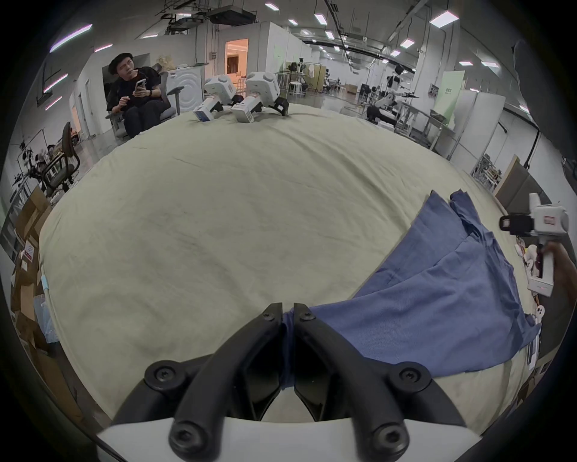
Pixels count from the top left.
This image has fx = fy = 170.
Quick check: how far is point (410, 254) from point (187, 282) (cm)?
They're about 26.1 centimeters apart.
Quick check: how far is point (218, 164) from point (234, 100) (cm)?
They're about 48.6 centimeters apart.
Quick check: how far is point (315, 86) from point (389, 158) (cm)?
They're about 709.8 centimeters apart.
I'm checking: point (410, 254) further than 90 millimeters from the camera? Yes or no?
Yes.
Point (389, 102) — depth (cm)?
Approximately 253.8 centimeters.
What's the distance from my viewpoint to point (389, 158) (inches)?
Maybe 16.0 inches.
